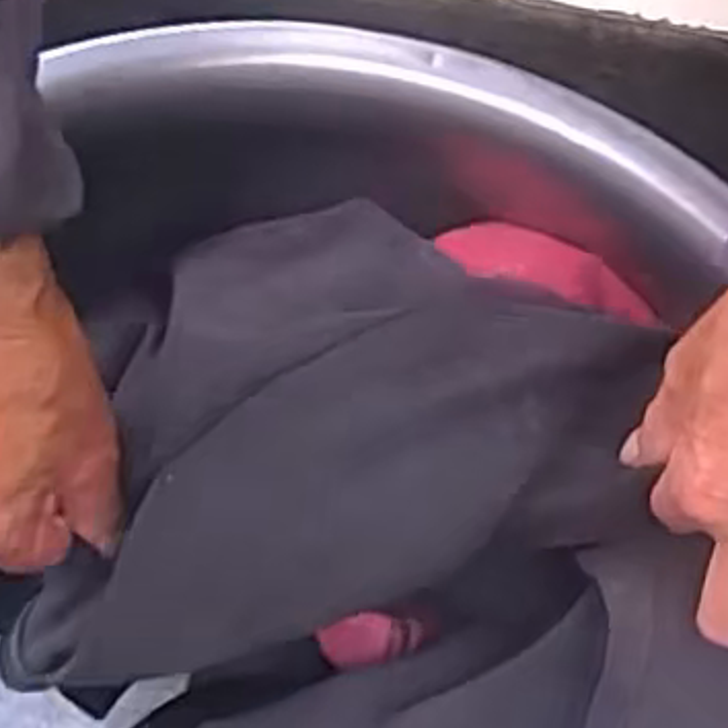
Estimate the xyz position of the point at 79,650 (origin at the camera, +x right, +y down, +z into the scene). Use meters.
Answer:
(-0.101, 0.104, 0.481)

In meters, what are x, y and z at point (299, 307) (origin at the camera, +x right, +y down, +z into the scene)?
(-0.022, -0.020, 0.471)

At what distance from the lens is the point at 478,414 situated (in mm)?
434

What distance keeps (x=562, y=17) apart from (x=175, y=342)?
0.597 feet

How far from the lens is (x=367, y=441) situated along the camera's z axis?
43.2 cm

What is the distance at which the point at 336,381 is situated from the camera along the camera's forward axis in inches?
17.49

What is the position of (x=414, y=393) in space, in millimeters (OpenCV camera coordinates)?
(18, 10, 439)

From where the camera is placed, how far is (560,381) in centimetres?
43.9

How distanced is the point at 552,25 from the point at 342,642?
24.9 centimetres

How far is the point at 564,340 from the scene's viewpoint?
1.459 feet

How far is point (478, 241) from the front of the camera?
53.3 cm

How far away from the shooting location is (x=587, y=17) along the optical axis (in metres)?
0.450

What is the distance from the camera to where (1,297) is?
0.416m

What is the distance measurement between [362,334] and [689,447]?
0.126 metres

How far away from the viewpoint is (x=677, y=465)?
1.275 ft

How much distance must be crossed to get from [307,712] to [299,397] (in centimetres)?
11.9
